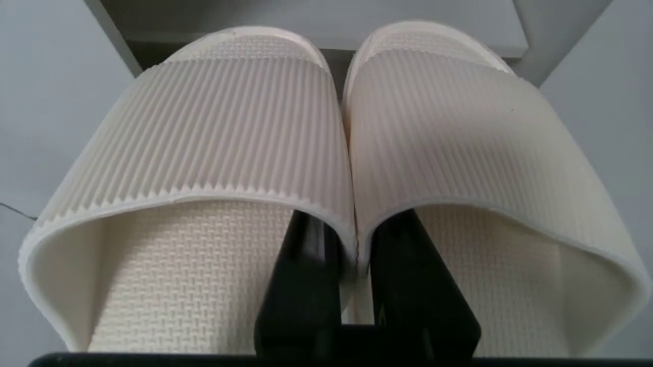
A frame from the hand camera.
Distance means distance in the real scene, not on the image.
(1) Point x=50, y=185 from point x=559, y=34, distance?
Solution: 43.1cm
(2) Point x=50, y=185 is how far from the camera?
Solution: 31.9cm
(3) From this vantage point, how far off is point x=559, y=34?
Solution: 19.3cm
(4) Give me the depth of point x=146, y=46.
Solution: 25.0cm
